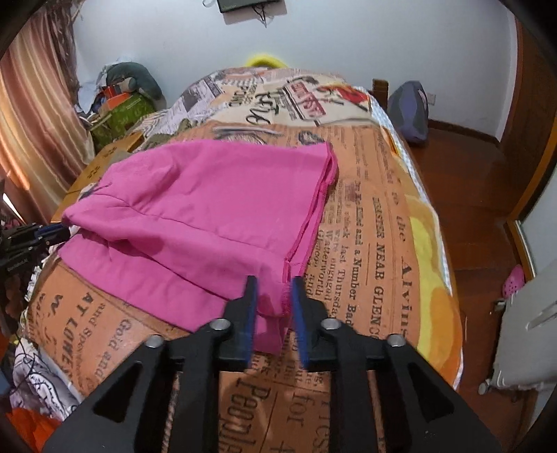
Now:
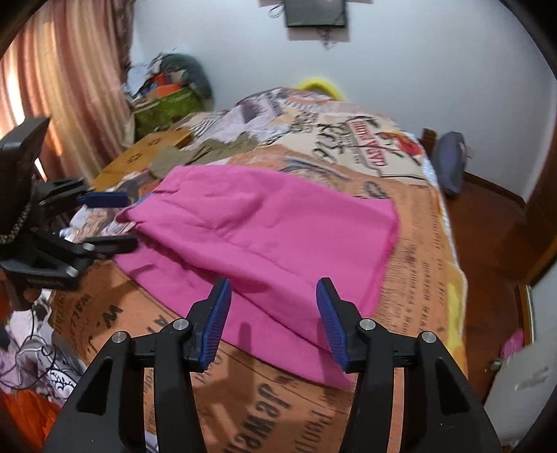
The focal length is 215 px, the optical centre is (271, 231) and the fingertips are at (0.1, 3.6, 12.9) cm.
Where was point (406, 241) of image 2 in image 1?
[348, 179]
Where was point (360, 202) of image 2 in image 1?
[287, 150]
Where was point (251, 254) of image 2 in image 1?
[164, 220]
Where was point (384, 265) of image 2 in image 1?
[321, 207]
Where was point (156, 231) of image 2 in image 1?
[80, 219]
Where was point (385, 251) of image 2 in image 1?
[321, 192]
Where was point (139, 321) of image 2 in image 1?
[72, 301]
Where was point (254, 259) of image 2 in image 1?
[166, 223]
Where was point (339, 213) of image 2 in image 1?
[265, 166]
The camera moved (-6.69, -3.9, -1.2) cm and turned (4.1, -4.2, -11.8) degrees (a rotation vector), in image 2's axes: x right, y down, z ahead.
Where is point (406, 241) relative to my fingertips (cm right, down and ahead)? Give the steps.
In image 1: (348, 179)
Lens distortion: too large to triangulate
Estimated depth ≈ 26.8 cm
Right of the camera ≈ 19.5 cm
Down from the camera ≈ 1.5 cm
From the fingertips = (right, down, depth) - fingertips = (19.5, 1.5, 26.8) - (0.1, 3.6, 12.9) = (19.4, -2.1, 13.9) cm
Between the fingers? no
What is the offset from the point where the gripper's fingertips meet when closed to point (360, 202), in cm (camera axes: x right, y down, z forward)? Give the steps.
In image 1: (287, 150)
Lens distortion: too large to triangulate
Estimated depth ≈ 27.5 cm
Right of the camera ≈ 12.2 cm
Down from the camera ≈ -3.9 cm
From the fingertips = (right, down, depth) - fingertips = (12.2, -3.9, 27.5) - (0.1, 3.6, 12.9) = (12.1, -7.5, 14.6) cm
Between the fingers? no
